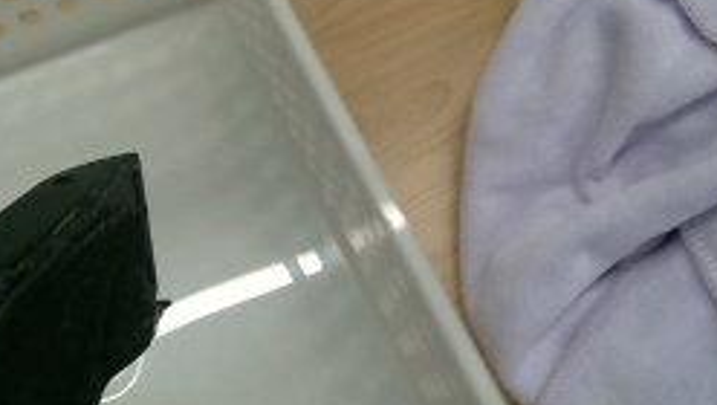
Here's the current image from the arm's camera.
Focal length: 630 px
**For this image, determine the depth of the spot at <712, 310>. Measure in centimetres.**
20.4 centimetres

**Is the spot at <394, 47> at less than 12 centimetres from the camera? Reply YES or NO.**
NO

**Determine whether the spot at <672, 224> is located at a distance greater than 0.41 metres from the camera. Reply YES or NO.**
NO

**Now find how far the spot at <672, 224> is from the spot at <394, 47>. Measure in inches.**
5.4 inches

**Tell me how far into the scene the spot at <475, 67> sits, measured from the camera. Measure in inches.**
10.8 inches

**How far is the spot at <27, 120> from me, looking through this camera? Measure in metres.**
0.261 metres

